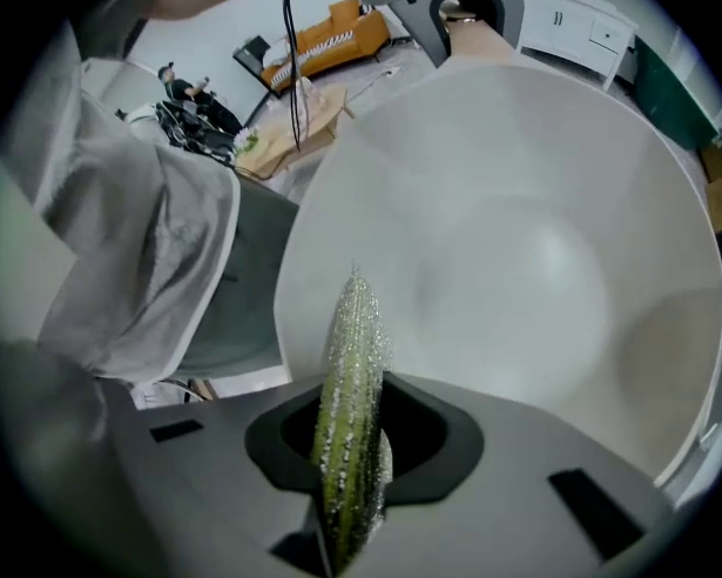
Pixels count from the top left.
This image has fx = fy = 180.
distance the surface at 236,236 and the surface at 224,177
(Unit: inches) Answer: about 4.5in
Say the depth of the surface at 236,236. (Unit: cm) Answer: about 22.5cm
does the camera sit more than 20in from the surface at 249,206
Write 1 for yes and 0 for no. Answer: 0
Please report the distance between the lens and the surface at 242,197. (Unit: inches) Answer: about 9.4in
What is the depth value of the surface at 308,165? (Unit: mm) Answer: about 1050mm
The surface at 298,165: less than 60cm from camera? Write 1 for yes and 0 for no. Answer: 0
